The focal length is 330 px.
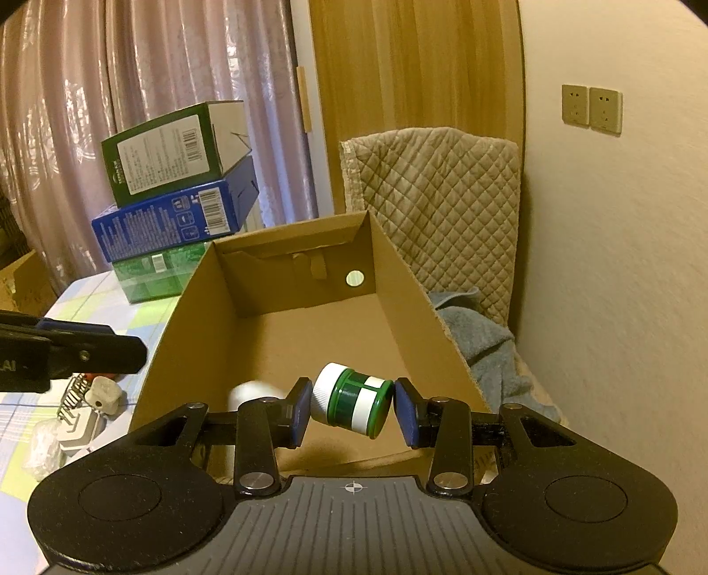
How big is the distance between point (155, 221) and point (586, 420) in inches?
39.93

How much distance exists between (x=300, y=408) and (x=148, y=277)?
0.551m

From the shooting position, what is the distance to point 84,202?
124.7cm

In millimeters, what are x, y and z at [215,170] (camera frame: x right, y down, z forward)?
(-209, -207, 442)

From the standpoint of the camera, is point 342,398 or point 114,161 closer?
point 342,398

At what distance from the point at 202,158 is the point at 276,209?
3.865 ft

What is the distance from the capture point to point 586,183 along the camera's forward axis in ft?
1.746

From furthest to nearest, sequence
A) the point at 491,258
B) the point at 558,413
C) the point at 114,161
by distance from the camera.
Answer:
the point at 491,258, the point at 558,413, the point at 114,161

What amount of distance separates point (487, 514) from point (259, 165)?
1.607 meters

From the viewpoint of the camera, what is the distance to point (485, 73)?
584 millimetres

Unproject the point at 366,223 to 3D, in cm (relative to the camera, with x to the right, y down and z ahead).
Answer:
(1.7, -10.8, 42.3)

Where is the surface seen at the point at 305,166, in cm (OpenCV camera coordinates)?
(-21.4, -63.3, 140.0)

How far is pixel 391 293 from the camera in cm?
37.3

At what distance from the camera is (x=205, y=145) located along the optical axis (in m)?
0.415

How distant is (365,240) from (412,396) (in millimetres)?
345

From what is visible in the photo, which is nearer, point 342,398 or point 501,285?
point 342,398

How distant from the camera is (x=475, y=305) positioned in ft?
2.493

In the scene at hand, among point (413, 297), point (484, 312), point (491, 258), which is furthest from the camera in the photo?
point (484, 312)

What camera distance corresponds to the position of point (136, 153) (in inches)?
15.66

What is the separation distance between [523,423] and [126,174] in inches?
23.14

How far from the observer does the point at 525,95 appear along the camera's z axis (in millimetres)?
621

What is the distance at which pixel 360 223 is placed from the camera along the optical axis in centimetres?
41.9
